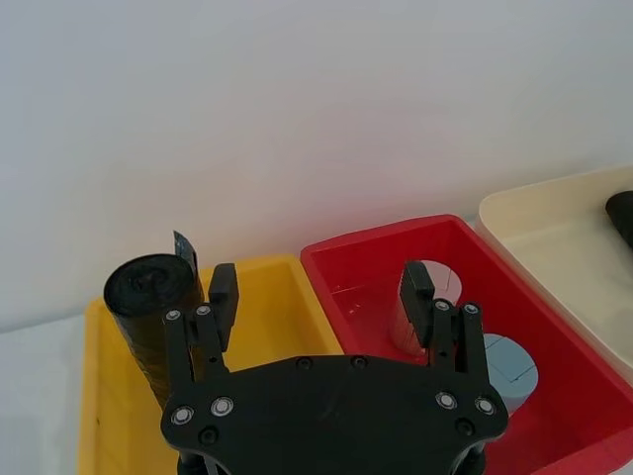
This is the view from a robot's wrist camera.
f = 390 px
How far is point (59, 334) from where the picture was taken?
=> 406 mm.
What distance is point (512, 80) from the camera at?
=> 424 mm.
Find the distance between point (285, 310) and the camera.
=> 411 mm.
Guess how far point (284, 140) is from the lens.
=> 373 mm.
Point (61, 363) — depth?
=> 382 mm.
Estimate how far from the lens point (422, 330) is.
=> 151 mm.
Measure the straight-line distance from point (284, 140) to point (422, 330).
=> 267 mm.
